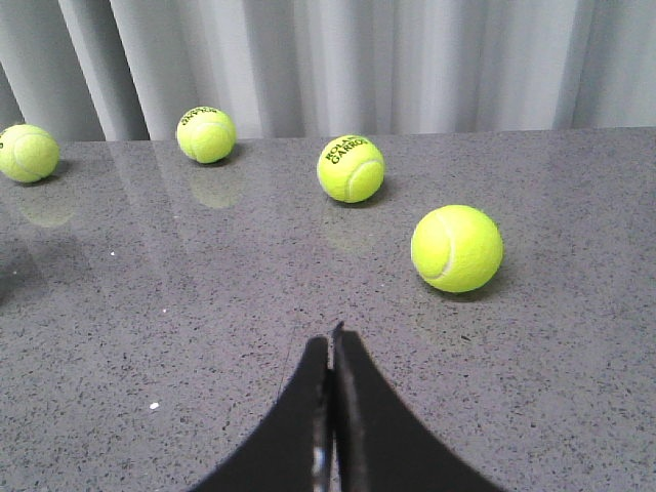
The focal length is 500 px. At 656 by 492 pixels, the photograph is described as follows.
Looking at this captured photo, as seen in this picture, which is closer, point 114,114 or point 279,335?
point 279,335

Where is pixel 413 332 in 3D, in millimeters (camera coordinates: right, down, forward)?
(64, 70, 362)

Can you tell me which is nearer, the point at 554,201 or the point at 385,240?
the point at 385,240

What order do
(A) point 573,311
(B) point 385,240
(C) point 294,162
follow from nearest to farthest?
(A) point 573,311, (B) point 385,240, (C) point 294,162

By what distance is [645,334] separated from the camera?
1.129 feet

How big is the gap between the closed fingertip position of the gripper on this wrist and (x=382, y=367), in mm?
232

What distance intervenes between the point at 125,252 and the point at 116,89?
315 millimetres

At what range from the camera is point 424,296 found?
0.391 metres

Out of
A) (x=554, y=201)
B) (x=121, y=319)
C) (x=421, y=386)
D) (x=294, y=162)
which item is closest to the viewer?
(x=421, y=386)

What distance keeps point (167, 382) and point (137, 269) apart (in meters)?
0.144

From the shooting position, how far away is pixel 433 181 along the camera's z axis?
0.541 m

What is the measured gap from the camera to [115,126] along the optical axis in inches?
27.93

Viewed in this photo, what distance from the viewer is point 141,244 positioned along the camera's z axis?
486mm

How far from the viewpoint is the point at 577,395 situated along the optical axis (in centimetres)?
30.9

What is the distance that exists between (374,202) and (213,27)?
310mm

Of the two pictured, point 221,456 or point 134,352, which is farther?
point 134,352

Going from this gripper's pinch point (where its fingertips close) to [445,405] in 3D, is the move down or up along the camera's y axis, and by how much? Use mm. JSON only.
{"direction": "down", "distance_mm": 73}

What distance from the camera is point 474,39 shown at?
1.969 ft

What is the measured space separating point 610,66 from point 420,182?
280mm

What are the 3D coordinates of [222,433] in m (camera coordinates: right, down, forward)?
(-0.062, 0.120, 0.307)

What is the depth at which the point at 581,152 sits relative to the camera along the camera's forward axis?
1.874ft

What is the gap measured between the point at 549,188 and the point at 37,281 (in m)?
0.493

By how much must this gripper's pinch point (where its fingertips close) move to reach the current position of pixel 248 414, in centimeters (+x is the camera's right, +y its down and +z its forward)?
(-5.0, 8.0, 19.9)

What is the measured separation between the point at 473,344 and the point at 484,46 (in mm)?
409

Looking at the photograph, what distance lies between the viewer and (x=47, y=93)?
70.5 cm

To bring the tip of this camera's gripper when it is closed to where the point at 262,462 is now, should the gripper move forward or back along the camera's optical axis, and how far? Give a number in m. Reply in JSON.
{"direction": "back", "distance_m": 0.049}

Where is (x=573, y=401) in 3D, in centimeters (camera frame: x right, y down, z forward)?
(14.9, 10.0, 30.6)
